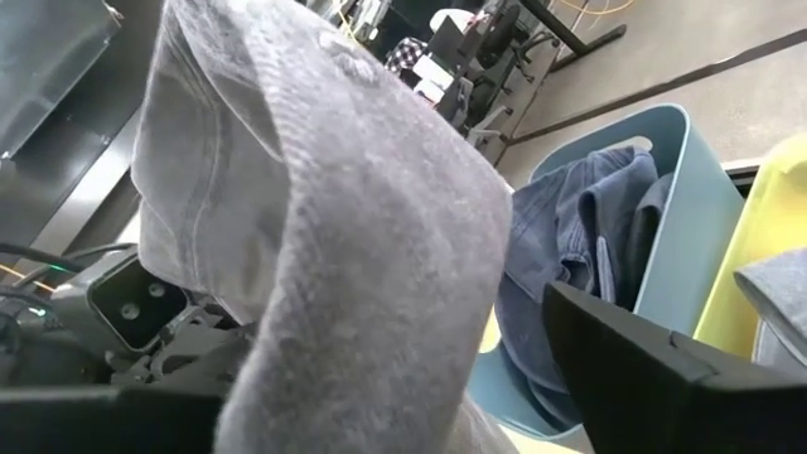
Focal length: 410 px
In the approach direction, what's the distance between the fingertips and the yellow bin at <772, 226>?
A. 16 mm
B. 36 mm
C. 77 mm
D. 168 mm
D
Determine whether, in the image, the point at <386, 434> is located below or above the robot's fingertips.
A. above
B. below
B
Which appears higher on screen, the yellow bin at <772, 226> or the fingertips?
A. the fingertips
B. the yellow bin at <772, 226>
B
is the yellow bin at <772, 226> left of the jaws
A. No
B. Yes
A
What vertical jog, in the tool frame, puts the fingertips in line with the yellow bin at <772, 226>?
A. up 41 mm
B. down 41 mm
B
